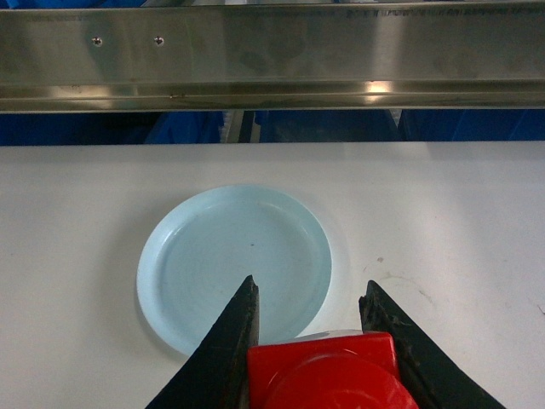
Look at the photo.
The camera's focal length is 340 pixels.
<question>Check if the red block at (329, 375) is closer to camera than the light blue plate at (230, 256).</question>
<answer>yes</answer>
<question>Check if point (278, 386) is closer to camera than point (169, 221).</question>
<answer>yes</answer>
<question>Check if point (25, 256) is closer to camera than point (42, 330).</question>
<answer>no</answer>
